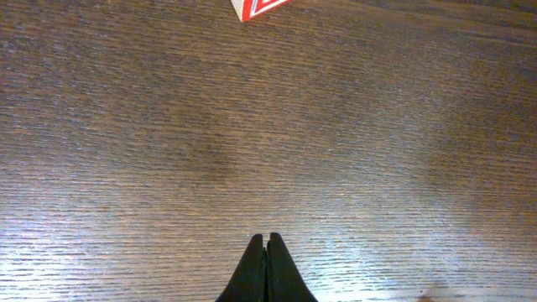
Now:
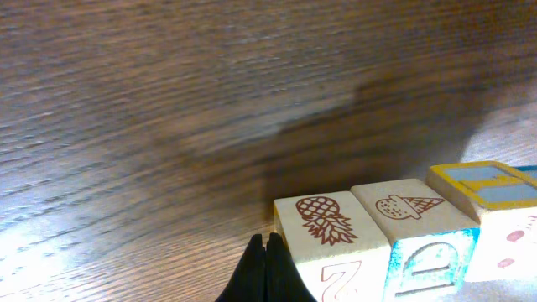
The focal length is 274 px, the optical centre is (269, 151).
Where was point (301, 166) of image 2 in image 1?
out of view
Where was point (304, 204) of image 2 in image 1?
out of view
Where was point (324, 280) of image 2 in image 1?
out of view
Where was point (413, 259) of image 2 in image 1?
out of view
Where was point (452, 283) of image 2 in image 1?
out of view
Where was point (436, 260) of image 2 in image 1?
out of view
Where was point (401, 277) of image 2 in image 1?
out of view
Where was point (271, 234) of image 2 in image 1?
on the gripper
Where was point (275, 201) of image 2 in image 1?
out of view
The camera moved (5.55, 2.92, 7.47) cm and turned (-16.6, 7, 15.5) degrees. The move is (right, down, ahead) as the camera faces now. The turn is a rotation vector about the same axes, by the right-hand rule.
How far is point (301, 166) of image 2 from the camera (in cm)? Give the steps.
Match in image 1: out of view, so can't triangulate
Depth ≈ 10.1 cm
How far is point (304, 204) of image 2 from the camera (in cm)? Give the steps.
Match in image 1: out of view, so can't triangulate
Depth ≈ 9.7 cm
